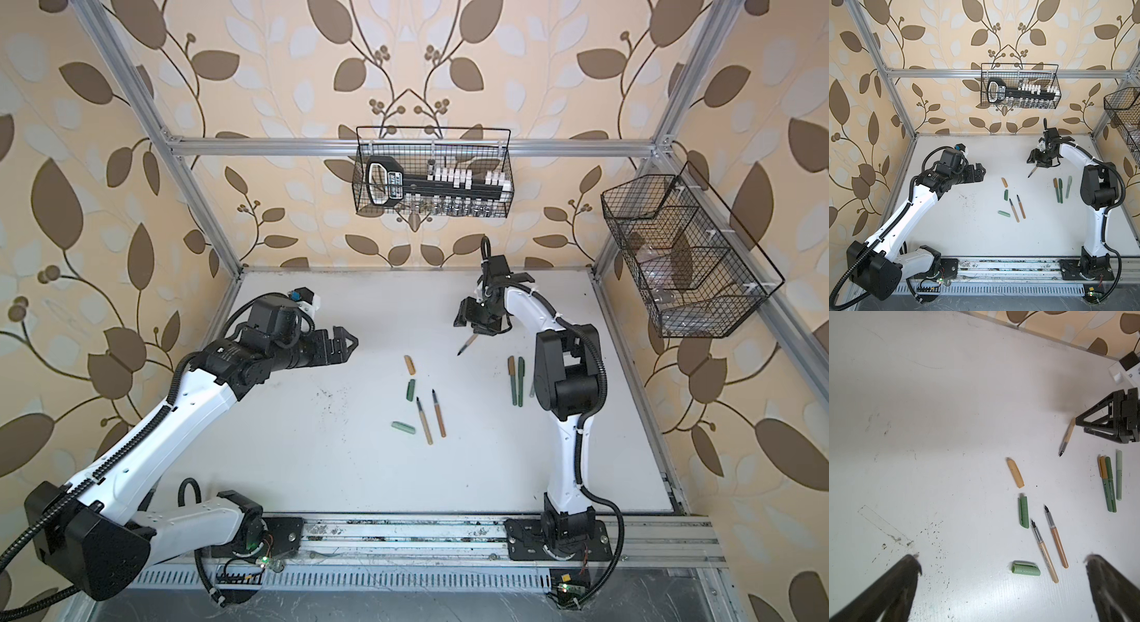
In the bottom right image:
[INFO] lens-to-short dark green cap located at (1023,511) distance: 34 cm
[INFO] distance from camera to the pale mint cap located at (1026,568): 31 cm
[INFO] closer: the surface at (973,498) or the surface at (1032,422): the surface at (973,498)
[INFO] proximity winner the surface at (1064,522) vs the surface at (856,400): the surface at (856,400)
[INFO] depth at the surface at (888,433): 30 cm
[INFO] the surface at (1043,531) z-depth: 35 cm
